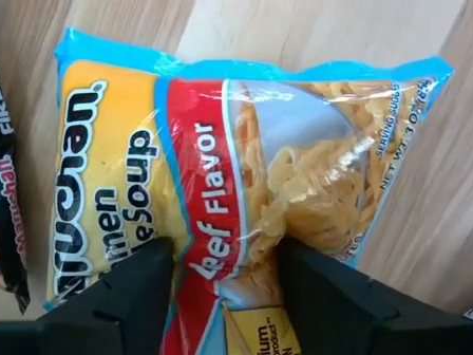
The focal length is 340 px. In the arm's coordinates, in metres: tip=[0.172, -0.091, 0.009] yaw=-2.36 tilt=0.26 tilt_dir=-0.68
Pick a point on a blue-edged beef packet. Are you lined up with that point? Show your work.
Blue-edged beef packet: at (241, 159)
Going straight down, the gripper lands at: (222, 253)
Error right in the picture ≈ 0.004 m
Error up in the picture ≈ 0.030 m
Picture right, in the arm's axes = (cos(yaw), sin(yaw)) = (cos(-2.36), sin(-2.36)) = (-0.710, -0.704)
Picture up, in the arm's axes = (-sin(yaw), cos(yaw)) = (0.704, -0.710)
Move = error right × picture right + error up × picture up = 0.004 × (-0.710, -0.704) + 0.030 × (0.704, -0.710) = (0.018, -0.024) m
Target = tip + move = (0.172, -0.091) + (0.018, -0.024) = (0.190, -0.115) m
Length of the move = √(0.018² + (-0.024)²) = 0.030 m
Lined up (within 0.02 m)? 0.030 ≥ 0.02, so no
